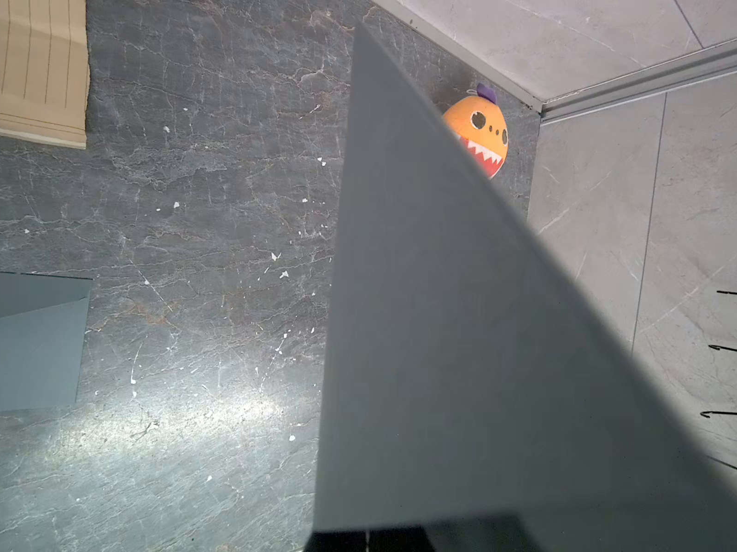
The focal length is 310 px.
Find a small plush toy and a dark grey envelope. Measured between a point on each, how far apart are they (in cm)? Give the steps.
Small plush toy: at (475, 117), depth ~ 42.3 cm
Dark grey envelope: at (5, 323), depth ~ 25.8 cm
Offset across the image ~ 50.7 cm
Depth offset = 42.3 - 25.8 = 16.5 cm
Total distance = sqrt(offset across the image**2 + depth offset**2) = sqrt(50.7**2 + 16.5**2) = 53.3 cm
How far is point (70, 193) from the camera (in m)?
0.273
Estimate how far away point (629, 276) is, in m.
0.564
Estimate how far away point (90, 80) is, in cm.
27.0
